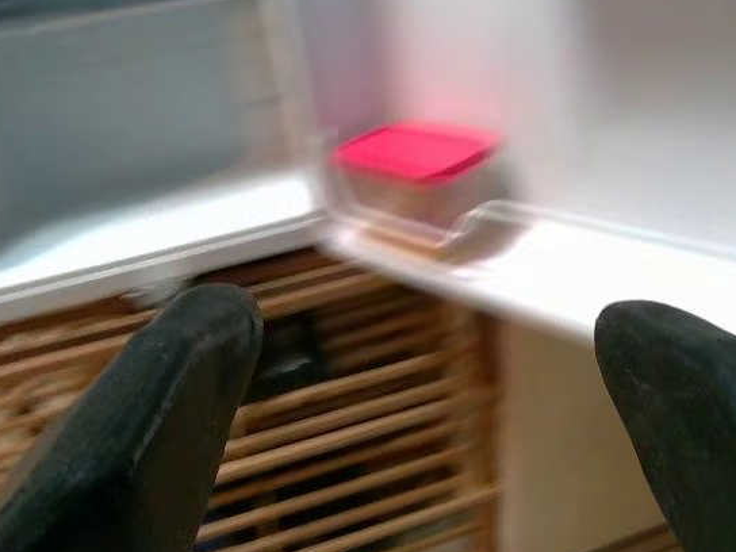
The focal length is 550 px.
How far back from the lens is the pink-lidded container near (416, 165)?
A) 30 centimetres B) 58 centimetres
A

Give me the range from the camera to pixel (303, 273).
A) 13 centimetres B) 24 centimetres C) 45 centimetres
C

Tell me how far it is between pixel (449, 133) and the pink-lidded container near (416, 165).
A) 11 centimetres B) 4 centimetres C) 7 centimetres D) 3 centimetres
B

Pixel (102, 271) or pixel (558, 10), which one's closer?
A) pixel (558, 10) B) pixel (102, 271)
A

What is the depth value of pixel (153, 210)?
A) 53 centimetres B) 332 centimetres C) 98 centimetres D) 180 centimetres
A

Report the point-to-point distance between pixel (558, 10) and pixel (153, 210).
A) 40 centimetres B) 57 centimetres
A

